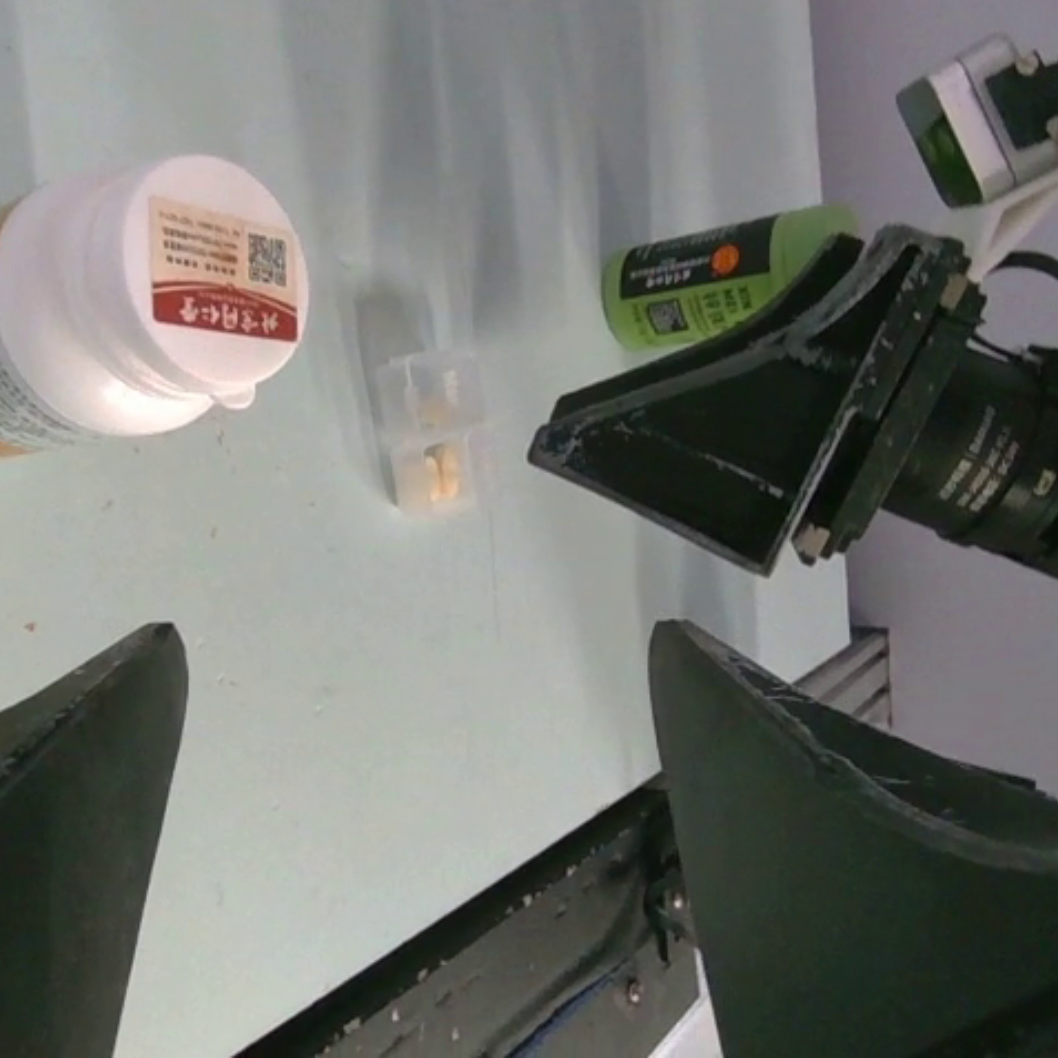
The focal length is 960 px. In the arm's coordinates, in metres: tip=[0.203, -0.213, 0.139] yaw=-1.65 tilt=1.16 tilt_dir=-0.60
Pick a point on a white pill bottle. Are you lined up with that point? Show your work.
White pill bottle: at (103, 316)
Where the gripper would land if lowered vertically: (15, 624)
Error right in the picture ≈ -0.032 m, ignoring height (the point only appears right of the landing spot because of the viewpoint)
Error up in the picture ≈ 0.054 m
Picture right, in the arm's axes = (cos(yaw), sin(yaw)) = (cos(-1.65), sin(-1.65)) = (-0.079, -0.997)
Picture up, in the arm's axes = (-sin(yaw), cos(yaw)) = (0.997, -0.079)
Move = error right × picture right + error up × picture up = -0.032 × (-0.079, -0.997) + 0.054 × (0.997, -0.079) = (0.056, 0.028) m
Target = tip + move = (0.203, -0.213) + (0.056, 0.028) = (0.259, -0.185) m
Length of the move = √(0.056² + 0.028²) = 0.063 m
Lined up (within 0.02 m)? 0.063 ≥ 0.02, so no
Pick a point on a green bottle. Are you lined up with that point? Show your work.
Green bottle: at (690, 282)
Where the gripper would land if lowered vertically: (15, 624)
Error right in the picture ≈ 0.282 m
Error up in the picture ≈ 0.143 m
Picture right, in the arm's axes = (cos(yaw), sin(yaw)) = (cos(-1.65), sin(-1.65)) = (-0.079, -0.997)
Picture up, in the arm's axes = (-sin(yaw), cos(yaw)) = (0.997, -0.079)
Move = error right × picture right + error up × picture up = 0.282 × (-0.079, -0.997) + 0.143 × (0.997, -0.079) = (0.120, -0.292) m
Target = tip + move = (0.203, -0.213) + (0.120, -0.292) = (0.323, -0.505) m
Length of the move = √(0.120² + (-0.292)²) = 0.316 m
Lined up (within 0.02 m)? 0.316 ≥ 0.02, so no
